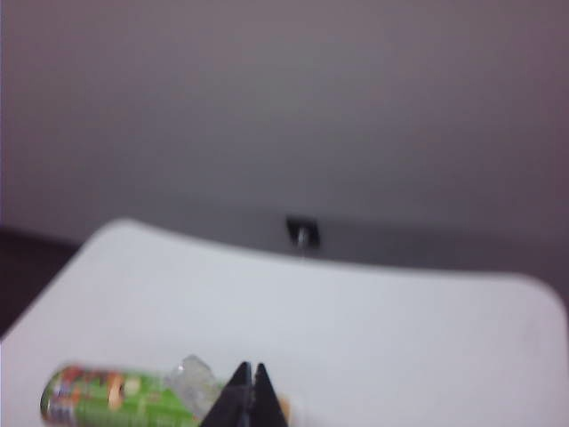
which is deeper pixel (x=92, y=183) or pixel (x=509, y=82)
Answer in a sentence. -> Of pixel (x=92, y=183) and pixel (x=509, y=82), the camera is farther from pixel (x=92, y=183).
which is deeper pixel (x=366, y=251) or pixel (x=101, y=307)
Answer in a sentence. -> Of pixel (x=366, y=251) and pixel (x=101, y=307), the camera is farther from pixel (x=366, y=251).
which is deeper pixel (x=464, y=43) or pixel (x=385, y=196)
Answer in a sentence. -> Of pixel (x=464, y=43) and pixel (x=385, y=196), the camera is farther from pixel (x=385, y=196).
